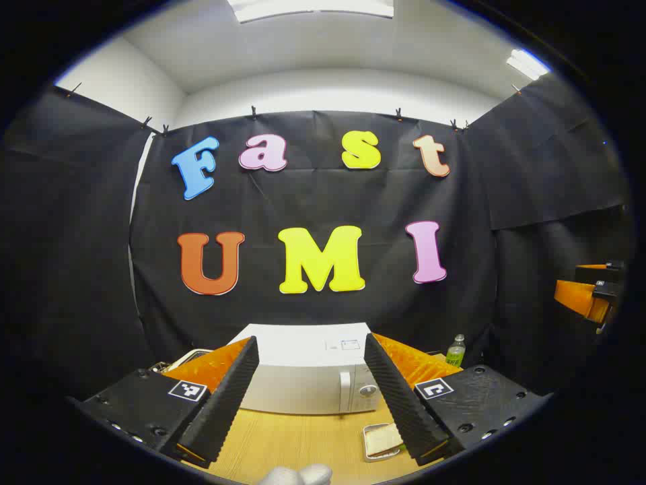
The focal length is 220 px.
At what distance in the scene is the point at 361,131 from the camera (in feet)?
2.936

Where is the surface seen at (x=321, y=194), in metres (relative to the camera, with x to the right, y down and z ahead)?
(-0.006, -0.224, 0.859)

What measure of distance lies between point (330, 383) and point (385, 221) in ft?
2.291

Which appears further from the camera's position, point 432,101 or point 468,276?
point 432,101

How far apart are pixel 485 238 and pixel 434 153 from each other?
0.535m

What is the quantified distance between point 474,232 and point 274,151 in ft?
3.302

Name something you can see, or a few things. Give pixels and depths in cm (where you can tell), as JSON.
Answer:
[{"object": "wooden table", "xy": [289, 442]}, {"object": "bottle", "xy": [456, 351], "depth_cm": 47.4}, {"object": "white microwave oven", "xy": [307, 374], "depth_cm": 37.8}, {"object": "sandwich", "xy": [383, 438]}]

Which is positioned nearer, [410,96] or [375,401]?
[375,401]

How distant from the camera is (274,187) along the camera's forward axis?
33.36 inches

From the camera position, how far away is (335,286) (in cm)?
81.3

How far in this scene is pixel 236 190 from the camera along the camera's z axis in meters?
0.830

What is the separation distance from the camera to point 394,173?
0.887m

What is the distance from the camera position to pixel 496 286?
0.747 m

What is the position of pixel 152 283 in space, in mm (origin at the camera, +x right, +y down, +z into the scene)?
(-737, 201, 701)

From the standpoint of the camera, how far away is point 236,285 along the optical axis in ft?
2.546

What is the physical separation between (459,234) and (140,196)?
152.0 centimetres

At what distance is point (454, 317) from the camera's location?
2.563 feet

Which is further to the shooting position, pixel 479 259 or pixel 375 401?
pixel 479 259
